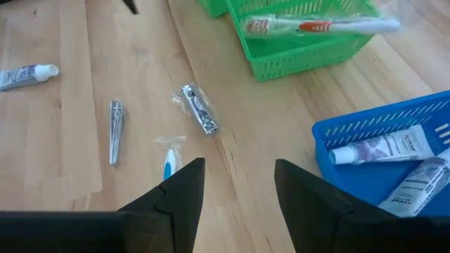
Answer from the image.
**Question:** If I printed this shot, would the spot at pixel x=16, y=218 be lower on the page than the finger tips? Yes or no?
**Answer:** yes

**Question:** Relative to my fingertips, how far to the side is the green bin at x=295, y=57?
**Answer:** right: 67 mm

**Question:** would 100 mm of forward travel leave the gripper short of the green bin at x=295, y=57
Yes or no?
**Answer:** yes

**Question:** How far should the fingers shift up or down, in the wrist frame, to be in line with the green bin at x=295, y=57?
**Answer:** up: 41 mm

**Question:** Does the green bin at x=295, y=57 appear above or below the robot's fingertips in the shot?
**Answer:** above

